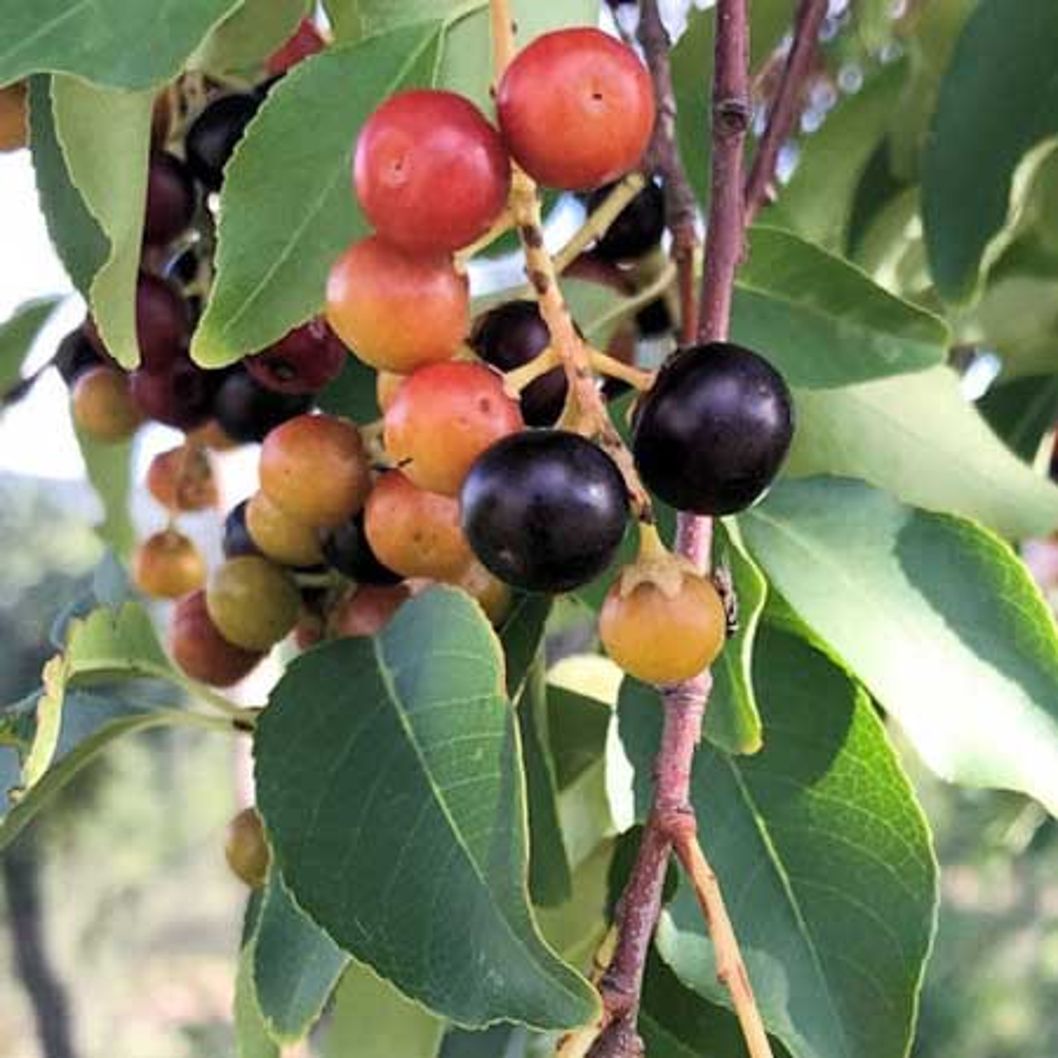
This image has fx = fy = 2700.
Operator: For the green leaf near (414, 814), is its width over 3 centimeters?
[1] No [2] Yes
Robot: [1] No
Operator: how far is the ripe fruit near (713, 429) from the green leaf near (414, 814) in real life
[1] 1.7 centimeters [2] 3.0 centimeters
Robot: [2] 3.0 centimeters
